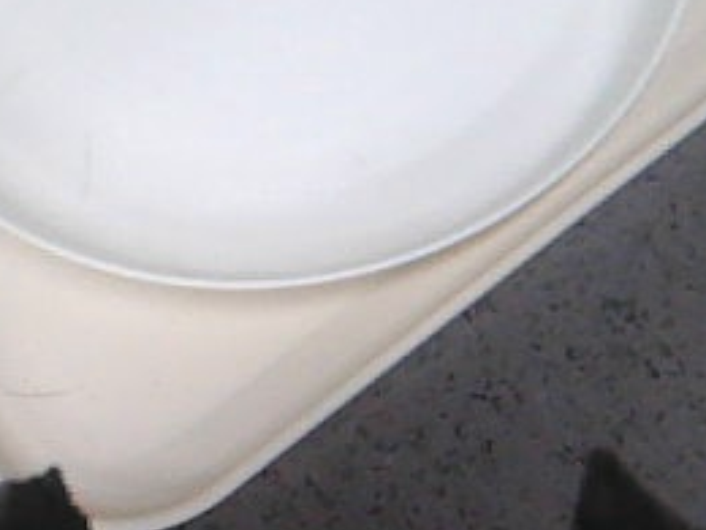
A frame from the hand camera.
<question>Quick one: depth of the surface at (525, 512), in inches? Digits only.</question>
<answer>10.0</answer>
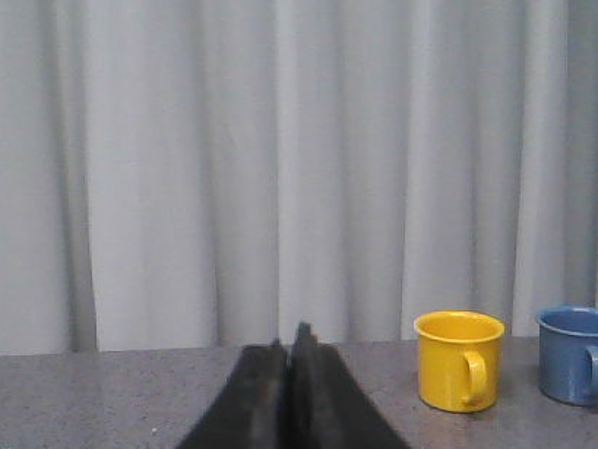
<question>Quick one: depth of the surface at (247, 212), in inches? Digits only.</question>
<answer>30.6</answer>
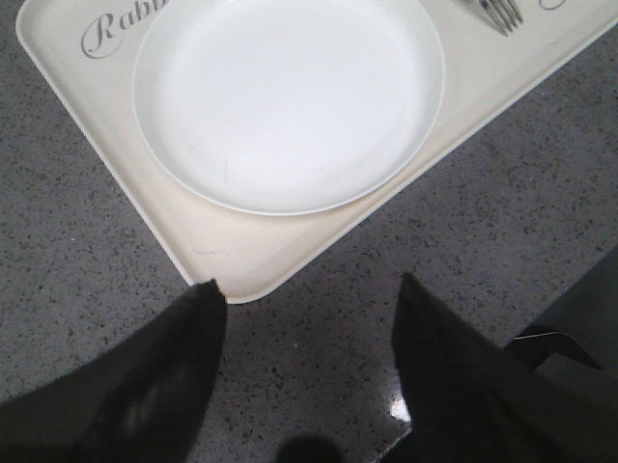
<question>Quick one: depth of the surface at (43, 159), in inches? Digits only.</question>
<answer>11.7</answer>
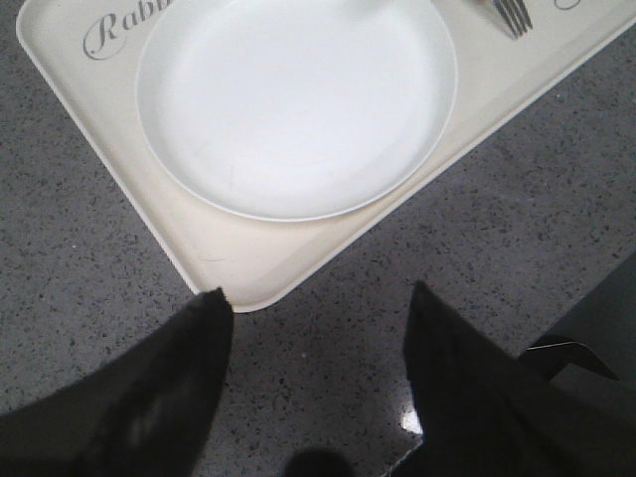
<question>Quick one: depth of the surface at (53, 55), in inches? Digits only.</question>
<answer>12.7</answer>
